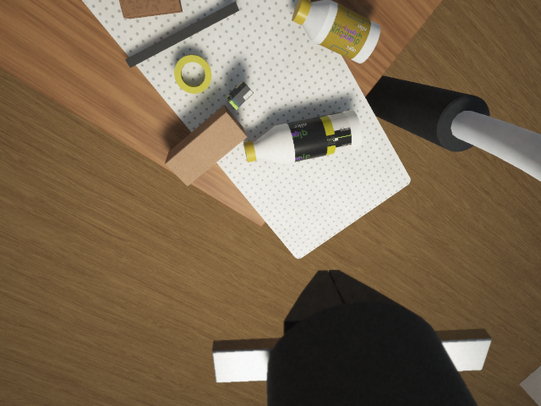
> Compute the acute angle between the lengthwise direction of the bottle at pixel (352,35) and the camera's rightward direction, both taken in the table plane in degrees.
Approx. 22°
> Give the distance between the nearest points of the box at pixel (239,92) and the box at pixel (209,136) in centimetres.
Approx. 1.0 cm
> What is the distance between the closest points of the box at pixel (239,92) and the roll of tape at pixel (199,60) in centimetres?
Approx. 2.9 cm
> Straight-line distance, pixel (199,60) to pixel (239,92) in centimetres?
Approx. 7.1 cm
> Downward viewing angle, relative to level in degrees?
Approx. 65°
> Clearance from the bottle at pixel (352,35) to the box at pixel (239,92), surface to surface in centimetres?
Approx. 9.9 cm
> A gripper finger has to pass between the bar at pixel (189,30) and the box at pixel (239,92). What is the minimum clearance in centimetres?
Approx. 8.0 cm
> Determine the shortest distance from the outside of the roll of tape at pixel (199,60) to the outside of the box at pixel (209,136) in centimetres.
Approx. 3.4 cm
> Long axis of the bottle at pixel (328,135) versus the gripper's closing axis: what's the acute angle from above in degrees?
Approx. 8°
